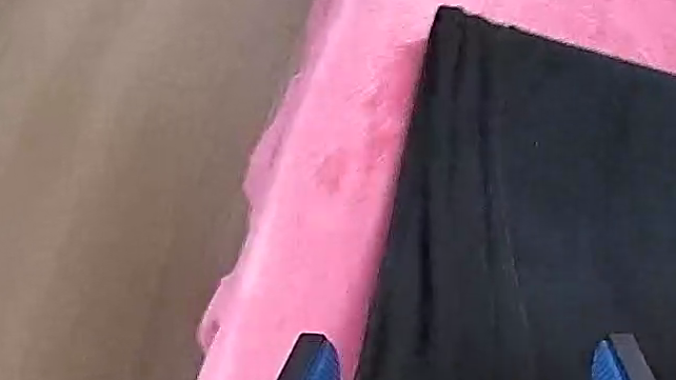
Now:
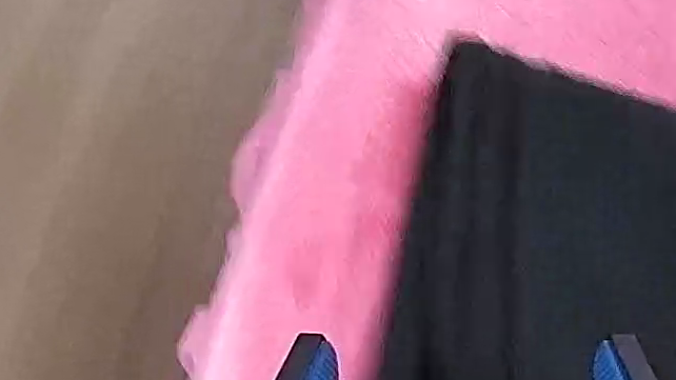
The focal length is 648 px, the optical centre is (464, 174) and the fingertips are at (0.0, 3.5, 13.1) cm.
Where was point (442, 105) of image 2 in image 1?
[430, 74]
